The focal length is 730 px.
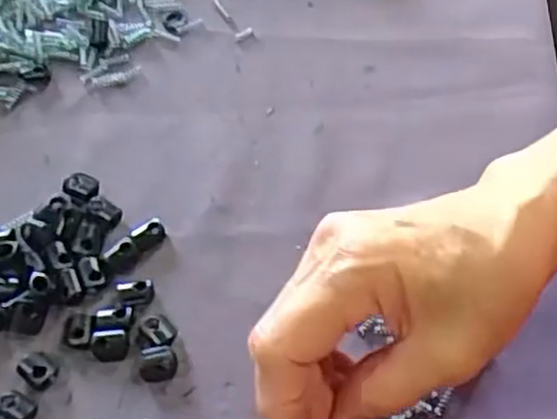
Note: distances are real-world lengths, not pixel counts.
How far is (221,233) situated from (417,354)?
140mm

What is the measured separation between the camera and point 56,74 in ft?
1.312

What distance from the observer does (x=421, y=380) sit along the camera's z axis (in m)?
0.239

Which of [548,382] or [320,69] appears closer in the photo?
[548,382]

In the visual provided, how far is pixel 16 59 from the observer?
1.318 ft

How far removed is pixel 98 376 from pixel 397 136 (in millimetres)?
181

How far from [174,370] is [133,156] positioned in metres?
0.111

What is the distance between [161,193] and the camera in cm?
36.2

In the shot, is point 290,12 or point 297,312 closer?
point 297,312

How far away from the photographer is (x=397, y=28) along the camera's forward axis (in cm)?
40.3

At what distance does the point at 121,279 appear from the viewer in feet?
1.128

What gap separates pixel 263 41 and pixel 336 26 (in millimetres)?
42

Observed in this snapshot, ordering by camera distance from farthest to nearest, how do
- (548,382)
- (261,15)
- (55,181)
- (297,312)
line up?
(261,15)
(55,181)
(548,382)
(297,312)

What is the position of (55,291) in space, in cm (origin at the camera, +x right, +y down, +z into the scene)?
(-9.4, 3.5, 33.4)

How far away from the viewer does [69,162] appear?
1.223 ft

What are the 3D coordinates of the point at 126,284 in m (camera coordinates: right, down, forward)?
(-0.066, 0.033, 0.341)

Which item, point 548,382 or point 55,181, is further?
point 55,181

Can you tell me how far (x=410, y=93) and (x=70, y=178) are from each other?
177 millimetres

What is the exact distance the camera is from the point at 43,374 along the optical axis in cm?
32.5

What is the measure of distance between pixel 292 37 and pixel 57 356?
0.659 feet

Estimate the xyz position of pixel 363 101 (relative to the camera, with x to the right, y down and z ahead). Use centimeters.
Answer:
(4.6, -5.8, 38.6)

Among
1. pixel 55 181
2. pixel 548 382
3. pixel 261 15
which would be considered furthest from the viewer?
pixel 261 15

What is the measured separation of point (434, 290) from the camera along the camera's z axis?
0.231 m
